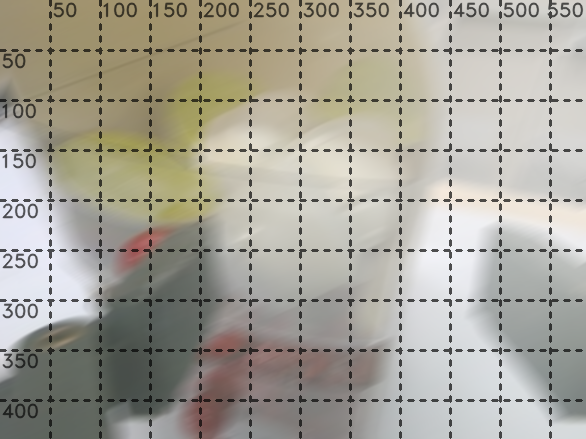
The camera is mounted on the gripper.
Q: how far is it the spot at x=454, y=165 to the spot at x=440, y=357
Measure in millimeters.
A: Approx. 1765 millimeters.
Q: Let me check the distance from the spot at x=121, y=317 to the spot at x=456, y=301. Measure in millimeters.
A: Approx. 256 millimeters.
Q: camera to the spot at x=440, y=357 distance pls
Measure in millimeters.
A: Approx. 237 millimeters.
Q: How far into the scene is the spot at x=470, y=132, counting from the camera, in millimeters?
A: Approx. 1748 millimeters.
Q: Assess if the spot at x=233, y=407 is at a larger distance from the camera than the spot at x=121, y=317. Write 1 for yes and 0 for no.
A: 1
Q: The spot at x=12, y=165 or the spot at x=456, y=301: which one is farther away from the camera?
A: The spot at x=12, y=165.
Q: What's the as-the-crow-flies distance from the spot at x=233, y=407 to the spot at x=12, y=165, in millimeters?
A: Approx. 403 millimeters.
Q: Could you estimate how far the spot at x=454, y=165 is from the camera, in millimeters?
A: Approx. 1833 millimeters.
